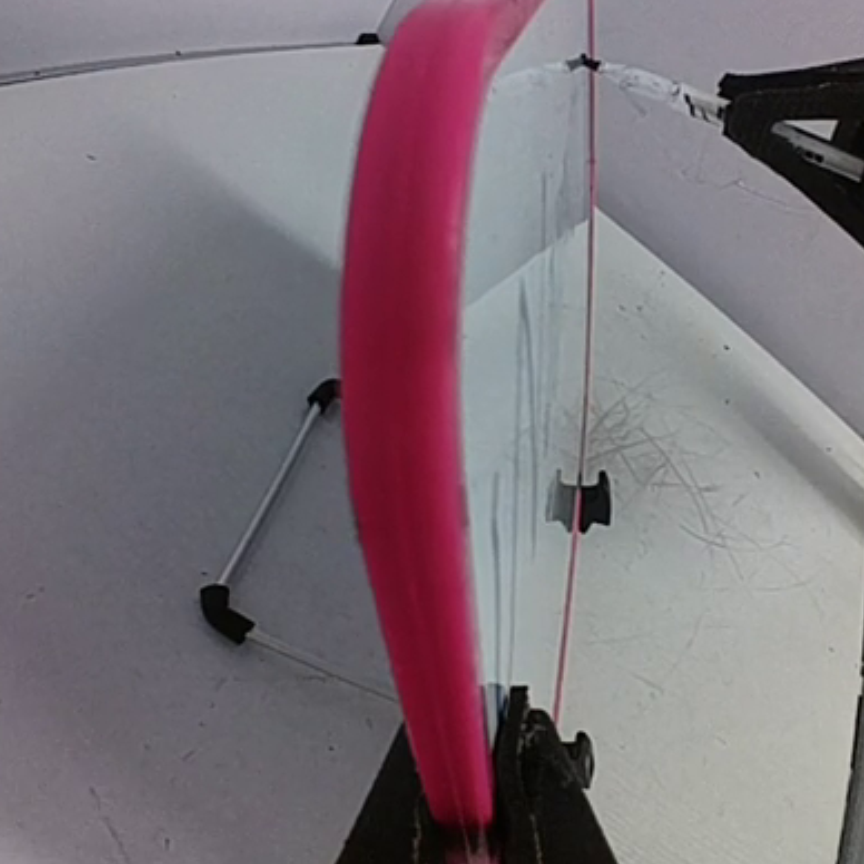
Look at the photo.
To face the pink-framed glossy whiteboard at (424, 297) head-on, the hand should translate 0.1 in to the left and 2.8 in up.
